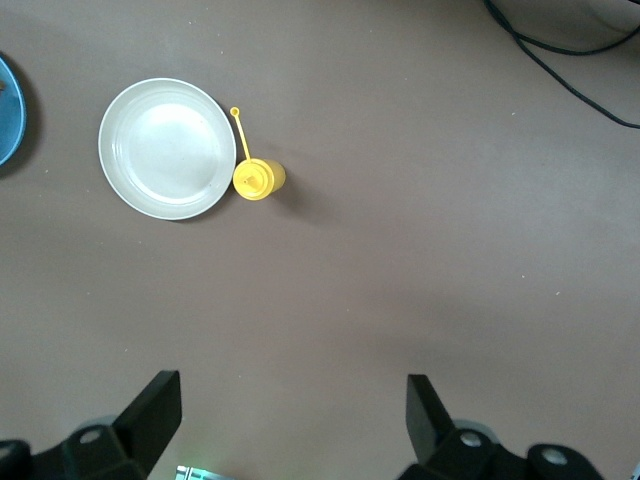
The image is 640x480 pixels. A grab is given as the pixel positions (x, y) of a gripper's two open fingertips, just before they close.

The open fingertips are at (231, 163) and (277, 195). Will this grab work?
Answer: Yes

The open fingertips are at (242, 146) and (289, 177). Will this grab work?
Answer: No

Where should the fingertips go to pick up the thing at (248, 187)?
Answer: [[247, 143], [261, 207]]

